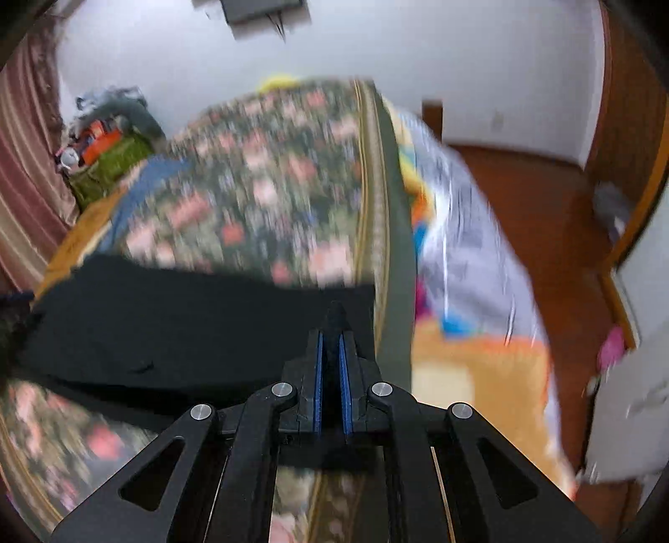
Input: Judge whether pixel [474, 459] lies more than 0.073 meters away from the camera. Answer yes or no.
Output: No
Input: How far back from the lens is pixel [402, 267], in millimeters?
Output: Roughly 263 millimeters from the viewpoint.
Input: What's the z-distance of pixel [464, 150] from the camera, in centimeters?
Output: It's about 133.6 centimeters away.
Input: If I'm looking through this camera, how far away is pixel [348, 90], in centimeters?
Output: Close to 47.9 centimeters.
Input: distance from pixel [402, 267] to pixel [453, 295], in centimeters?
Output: 6.4 centimeters
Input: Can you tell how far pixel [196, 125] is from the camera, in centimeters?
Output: The camera is 62.9 centimeters from pixel [196, 125].
